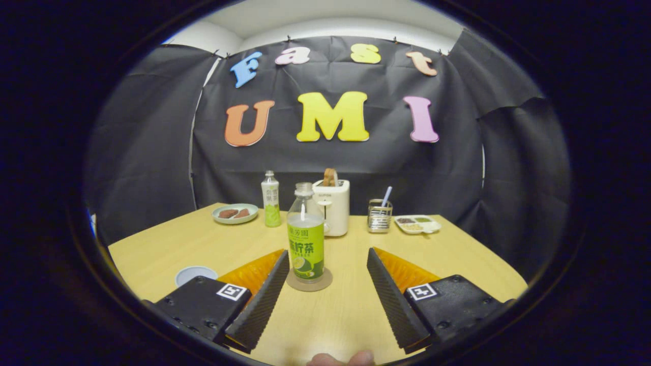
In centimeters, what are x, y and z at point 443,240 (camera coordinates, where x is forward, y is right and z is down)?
(39.8, 36.0, 19.6)

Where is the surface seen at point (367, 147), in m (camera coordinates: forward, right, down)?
(0.707, 0.168, -0.203)

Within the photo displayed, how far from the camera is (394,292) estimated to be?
6.9cm

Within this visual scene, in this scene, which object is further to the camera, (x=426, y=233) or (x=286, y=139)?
(x=286, y=139)

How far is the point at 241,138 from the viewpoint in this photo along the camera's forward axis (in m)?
0.75

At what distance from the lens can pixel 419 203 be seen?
2.323 ft

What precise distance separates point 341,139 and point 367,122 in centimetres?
15.9

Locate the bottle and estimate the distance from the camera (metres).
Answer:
(305, 239), 0.247 metres

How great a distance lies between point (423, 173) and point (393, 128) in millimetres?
281

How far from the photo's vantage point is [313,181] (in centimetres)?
74.2

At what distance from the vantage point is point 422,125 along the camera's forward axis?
65.4 centimetres

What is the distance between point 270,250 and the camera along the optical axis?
1.238ft

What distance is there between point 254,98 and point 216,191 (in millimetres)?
667

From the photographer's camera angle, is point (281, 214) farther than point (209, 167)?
No

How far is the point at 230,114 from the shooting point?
74.0cm

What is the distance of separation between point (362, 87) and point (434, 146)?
49.2 cm

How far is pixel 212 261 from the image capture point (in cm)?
27.4

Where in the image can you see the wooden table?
[350,314]

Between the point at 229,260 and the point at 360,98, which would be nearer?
the point at 229,260
